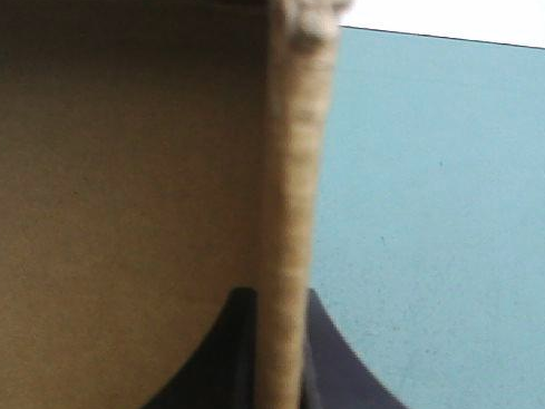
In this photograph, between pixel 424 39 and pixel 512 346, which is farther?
pixel 424 39

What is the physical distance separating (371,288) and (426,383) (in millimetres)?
74

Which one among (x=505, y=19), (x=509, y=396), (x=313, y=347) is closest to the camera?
(x=313, y=347)

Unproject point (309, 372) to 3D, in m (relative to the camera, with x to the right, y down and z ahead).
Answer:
(0.006, 0.026, 0.085)

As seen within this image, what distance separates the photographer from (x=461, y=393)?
389mm

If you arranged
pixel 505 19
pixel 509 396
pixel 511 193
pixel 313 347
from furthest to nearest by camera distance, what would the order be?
1. pixel 505 19
2. pixel 511 193
3. pixel 509 396
4. pixel 313 347

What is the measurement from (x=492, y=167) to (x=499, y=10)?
0.17 metres

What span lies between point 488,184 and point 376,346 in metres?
0.17

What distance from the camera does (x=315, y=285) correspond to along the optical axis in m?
0.41

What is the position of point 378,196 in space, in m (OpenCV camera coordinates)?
(0.086, -0.006, 0.446)

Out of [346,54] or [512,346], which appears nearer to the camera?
[512,346]

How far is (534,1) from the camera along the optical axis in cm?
52.9

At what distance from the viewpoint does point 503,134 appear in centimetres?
47.3

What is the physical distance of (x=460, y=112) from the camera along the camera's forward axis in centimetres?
48.0

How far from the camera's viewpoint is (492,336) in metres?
0.41

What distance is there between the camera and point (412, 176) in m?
0.46

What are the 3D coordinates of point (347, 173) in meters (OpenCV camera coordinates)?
(0.062, -0.026, 0.454)

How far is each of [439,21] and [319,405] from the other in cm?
50.6

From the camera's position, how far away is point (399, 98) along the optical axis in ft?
1.59

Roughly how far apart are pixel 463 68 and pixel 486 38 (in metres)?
0.04

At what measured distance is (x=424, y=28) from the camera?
513 millimetres

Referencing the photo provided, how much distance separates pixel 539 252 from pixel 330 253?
16.2cm

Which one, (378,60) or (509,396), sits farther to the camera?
(378,60)
